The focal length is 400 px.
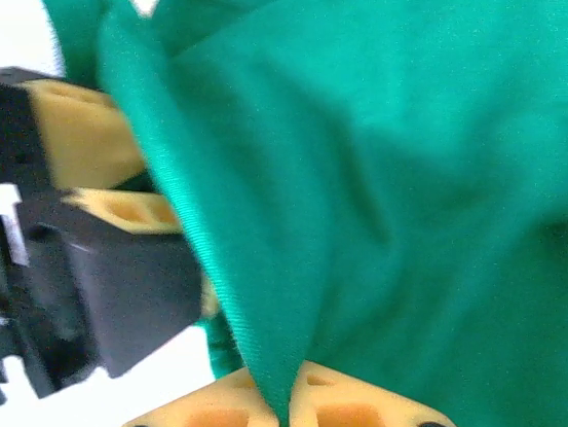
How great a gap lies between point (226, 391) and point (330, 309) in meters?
0.095

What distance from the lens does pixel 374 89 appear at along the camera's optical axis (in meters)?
0.182

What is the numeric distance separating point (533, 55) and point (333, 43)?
8.5 centimetres

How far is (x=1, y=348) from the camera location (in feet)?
0.365

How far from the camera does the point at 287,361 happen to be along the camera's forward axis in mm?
82

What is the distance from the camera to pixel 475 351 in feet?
0.509

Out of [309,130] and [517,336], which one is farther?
[309,130]

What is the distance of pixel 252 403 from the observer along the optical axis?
0.230 feet

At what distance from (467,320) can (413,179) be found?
0.061 metres

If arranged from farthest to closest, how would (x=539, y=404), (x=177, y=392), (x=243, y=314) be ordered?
(x=177, y=392) → (x=539, y=404) → (x=243, y=314)

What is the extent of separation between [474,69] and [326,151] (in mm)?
71

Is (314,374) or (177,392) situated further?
(177,392)

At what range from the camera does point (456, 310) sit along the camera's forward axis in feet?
0.517

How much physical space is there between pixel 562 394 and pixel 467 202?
7.8cm

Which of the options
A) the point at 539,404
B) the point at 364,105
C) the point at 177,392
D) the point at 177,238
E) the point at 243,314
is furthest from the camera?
the point at 177,392

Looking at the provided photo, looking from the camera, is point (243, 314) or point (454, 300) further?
point (454, 300)

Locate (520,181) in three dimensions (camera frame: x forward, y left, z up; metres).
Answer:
(0.156, -0.092, 0.012)

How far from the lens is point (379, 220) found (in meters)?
0.172

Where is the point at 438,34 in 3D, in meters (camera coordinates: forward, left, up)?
(0.178, -0.068, 0.079)

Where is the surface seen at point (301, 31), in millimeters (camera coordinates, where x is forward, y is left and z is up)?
(201, -9, 90)

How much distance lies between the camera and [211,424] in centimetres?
7.1

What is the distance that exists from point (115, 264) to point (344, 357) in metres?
0.102

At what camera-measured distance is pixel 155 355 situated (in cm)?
23.2
